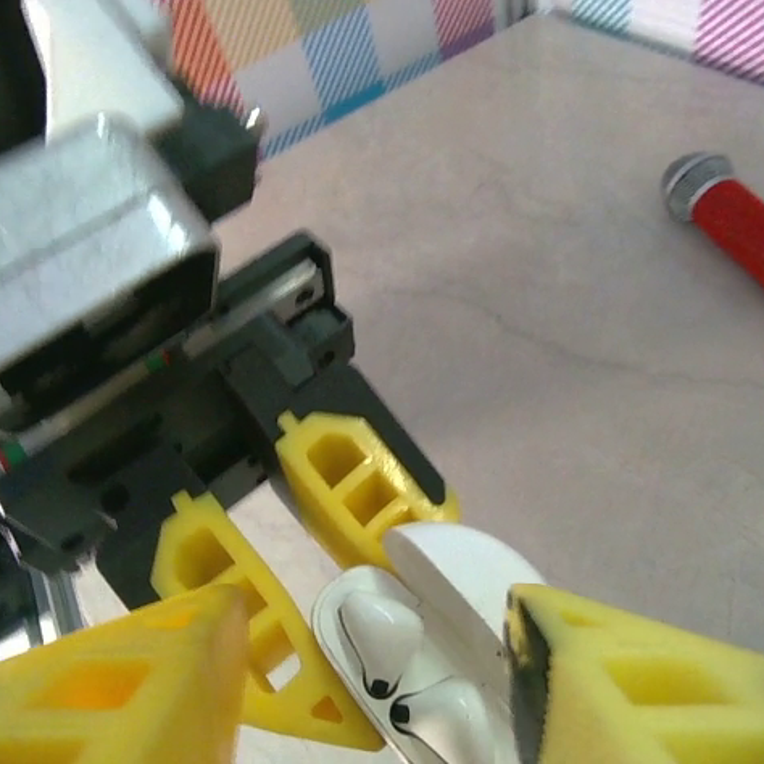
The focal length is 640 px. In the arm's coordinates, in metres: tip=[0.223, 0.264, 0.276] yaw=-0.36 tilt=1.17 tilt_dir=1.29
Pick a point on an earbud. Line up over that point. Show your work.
Earbud: at (381, 626)
Spot straight below the gripper: (411, 679)
Error right in the image ≈ -0.004 m
Error up in the image ≈ 0.008 m
Image right, in the arm's axes = (cos(yaw), sin(yaw)) = (cos(-0.36), sin(-0.36)) = (0.936, -0.352)
Image up, in the arm's axes = (-sin(yaw), cos(yaw)) = (0.352, 0.936)
Move = error right × image right + error up × image up = -0.004 × (0.936, -0.352) + 0.008 × (0.352, 0.936) = (-0.001, 0.009) m
Target = tip + move = (0.223, 0.264) + (-0.001, 0.009) = (0.222, 0.273) m
Distance to move = √((-0.001)² + 0.009²) = 0.009 m
Lined up before moving (within 0.02 m)? 0.009 < 0.02, so yes
